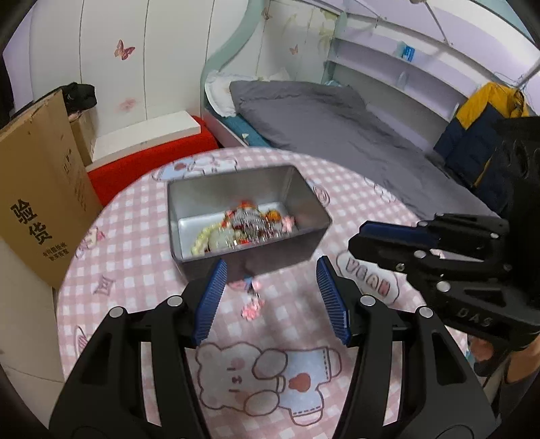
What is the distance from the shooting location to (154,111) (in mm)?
1046

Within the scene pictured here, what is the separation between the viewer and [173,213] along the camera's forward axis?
200mm

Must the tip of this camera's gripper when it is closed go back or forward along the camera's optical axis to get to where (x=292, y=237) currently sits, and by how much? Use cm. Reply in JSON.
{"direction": "forward", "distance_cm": 3.9}

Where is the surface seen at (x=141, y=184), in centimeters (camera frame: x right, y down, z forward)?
(-19.2, -3.6, 26.4)

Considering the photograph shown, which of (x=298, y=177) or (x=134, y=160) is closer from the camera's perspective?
(x=298, y=177)

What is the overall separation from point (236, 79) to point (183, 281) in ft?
4.381

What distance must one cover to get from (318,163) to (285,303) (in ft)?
0.862

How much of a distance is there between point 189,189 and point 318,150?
695mm

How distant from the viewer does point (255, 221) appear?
246 mm

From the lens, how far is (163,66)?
0.879 meters

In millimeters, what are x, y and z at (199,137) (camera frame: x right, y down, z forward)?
(-386, -379, 1028)

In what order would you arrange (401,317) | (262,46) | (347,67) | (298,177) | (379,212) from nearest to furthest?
(401,317)
(298,177)
(379,212)
(262,46)
(347,67)

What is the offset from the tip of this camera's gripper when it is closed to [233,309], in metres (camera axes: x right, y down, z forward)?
(-0.036, 0.061, 0.048)

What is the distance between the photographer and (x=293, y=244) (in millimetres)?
180

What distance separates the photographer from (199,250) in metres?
0.209

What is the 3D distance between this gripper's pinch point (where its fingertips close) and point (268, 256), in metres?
0.050

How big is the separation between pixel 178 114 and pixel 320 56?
127.7 centimetres

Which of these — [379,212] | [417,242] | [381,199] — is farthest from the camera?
[381,199]

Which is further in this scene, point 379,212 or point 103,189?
point 103,189

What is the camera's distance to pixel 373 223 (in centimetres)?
13.6

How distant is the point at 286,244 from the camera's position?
17.6cm

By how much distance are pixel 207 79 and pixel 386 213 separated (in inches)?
49.59

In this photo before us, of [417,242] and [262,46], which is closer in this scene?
[417,242]

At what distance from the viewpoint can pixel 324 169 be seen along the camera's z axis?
1.189 feet

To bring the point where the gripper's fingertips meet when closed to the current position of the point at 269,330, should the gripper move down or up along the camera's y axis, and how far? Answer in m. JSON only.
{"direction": "down", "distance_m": 0.079}

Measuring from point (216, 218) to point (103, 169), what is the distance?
929mm

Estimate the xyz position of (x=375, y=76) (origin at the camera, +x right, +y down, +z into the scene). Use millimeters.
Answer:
(797, -1009, 1216)
